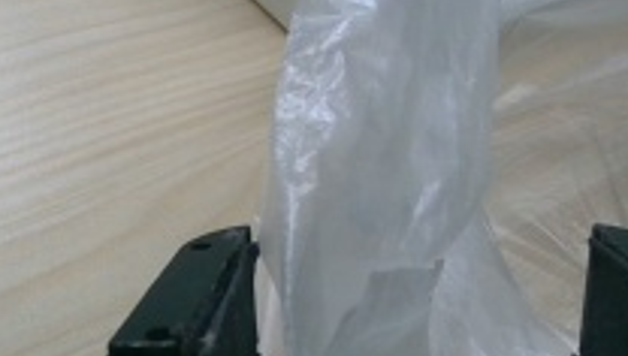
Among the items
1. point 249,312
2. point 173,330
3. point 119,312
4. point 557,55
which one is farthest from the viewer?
point 557,55

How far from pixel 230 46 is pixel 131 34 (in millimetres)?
42

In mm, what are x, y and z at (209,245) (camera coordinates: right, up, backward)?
(-15, -10, -97)

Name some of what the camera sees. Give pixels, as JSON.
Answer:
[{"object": "bag", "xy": [394, 137]}]

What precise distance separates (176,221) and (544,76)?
0.625ft

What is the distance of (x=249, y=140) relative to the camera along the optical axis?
25.4 cm

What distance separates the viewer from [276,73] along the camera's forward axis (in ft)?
0.939

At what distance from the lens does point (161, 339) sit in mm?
71

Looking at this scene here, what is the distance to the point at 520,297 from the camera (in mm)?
212

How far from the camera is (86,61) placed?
276 millimetres

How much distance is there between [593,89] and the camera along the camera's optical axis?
12.14 inches

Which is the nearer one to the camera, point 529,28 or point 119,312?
point 119,312

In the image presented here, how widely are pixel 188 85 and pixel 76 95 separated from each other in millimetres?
42

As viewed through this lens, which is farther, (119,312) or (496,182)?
(496,182)

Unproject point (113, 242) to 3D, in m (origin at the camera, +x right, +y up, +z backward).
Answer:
(-0.063, -0.021, -0.212)

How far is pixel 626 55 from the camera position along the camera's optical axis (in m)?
0.320

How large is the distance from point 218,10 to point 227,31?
0.017 m

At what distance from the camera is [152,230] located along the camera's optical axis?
8.56 inches
